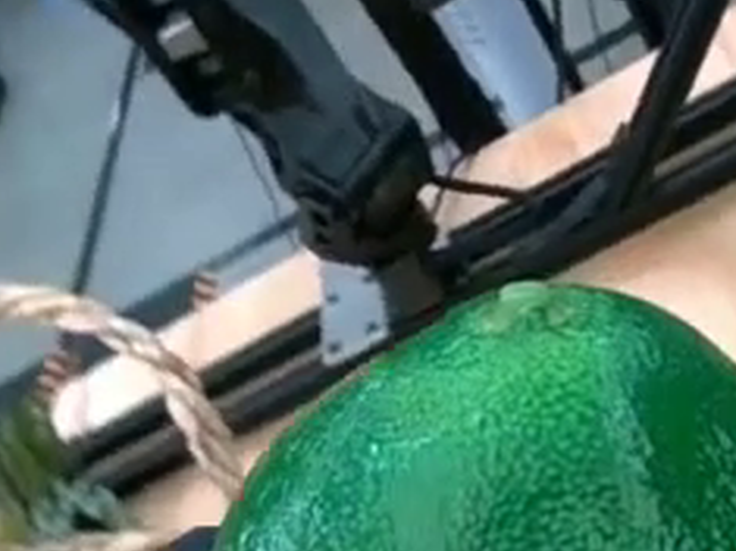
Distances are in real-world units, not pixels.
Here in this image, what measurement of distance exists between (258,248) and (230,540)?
8.790 feet

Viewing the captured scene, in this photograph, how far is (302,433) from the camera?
87 mm

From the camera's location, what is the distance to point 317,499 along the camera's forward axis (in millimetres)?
78

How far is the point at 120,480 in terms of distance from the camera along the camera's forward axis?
0.742 metres

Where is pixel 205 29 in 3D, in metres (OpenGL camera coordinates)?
(-0.045, 0.069, -0.304)

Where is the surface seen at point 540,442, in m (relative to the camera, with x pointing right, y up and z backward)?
(0.013, -0.012, -0.072)

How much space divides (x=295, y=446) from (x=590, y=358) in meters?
0.026

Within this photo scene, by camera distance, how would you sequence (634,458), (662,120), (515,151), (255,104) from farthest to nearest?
(515,151), (662,120), (255,104), (634,458)

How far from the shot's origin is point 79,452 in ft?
2.548

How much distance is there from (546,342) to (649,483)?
0.050 feet

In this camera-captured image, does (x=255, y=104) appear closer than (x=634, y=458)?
No

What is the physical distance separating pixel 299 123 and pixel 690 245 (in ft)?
0.792

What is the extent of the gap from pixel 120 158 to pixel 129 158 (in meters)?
0.070

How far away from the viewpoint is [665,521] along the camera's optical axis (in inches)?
2.68

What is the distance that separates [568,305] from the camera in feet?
0.279

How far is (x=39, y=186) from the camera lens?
3.957m

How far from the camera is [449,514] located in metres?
0.070

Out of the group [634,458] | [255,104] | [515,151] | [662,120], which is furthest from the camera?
[515,151]

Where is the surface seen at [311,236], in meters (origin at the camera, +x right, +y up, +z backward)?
(-0.033, 0.022, -0.638)

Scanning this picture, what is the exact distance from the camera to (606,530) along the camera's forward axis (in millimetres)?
68

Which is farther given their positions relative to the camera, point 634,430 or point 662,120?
point 662,120

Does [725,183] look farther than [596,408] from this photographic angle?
Yes
